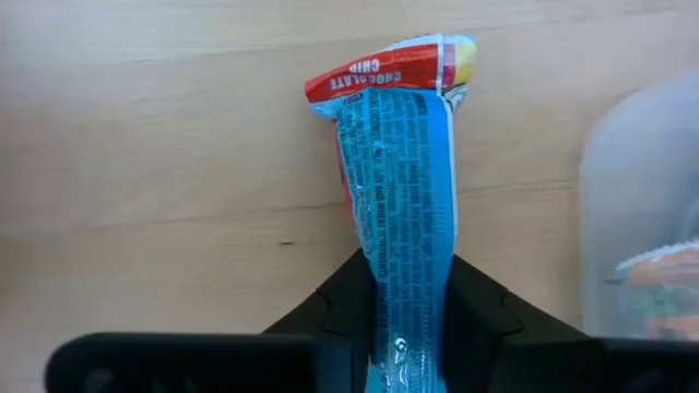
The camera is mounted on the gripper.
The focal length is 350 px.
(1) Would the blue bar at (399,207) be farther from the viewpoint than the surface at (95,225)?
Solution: no
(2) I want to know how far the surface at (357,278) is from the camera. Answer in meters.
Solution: 0.080 m
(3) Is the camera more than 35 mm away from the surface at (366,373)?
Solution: yes
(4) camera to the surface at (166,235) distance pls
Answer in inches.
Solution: 4.4 in
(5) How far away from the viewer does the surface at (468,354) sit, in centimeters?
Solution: 6.3 cm
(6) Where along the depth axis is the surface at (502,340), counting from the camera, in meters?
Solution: 0.053 m
